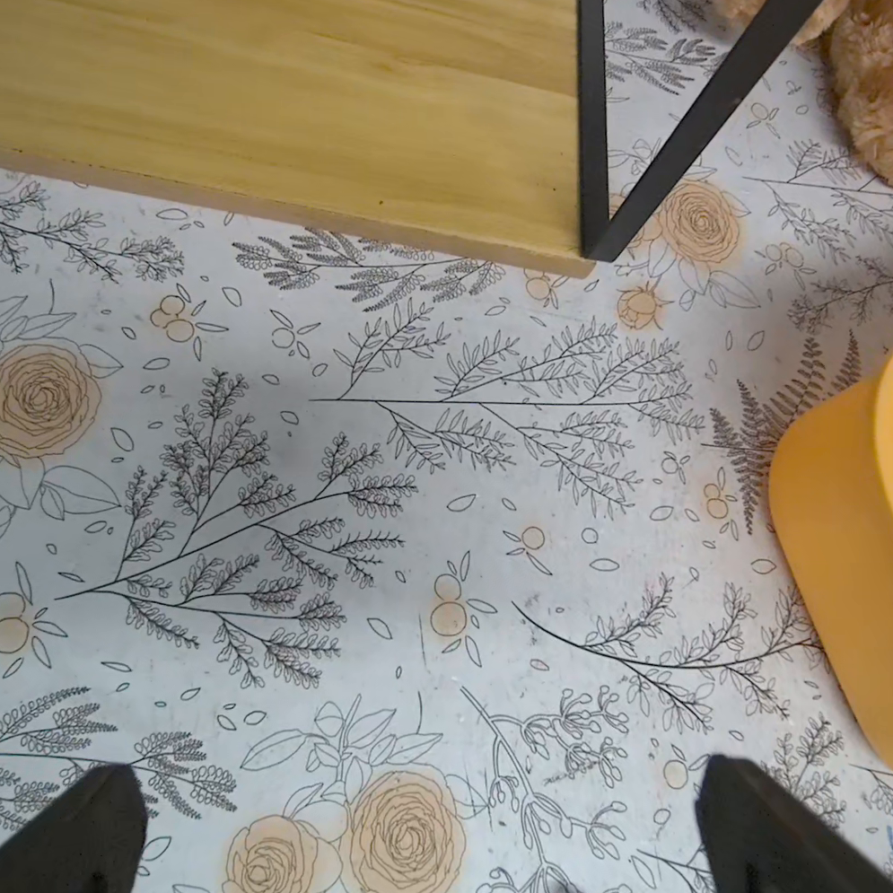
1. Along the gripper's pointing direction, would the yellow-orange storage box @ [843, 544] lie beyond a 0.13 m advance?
No
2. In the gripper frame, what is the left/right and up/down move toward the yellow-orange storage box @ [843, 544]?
Move 0.145 m right and 0.031 m down.
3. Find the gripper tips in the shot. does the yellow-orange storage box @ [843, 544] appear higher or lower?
In the shot, the yellow-orange storage box @ [843, 544] appears higher than the gripper tips.
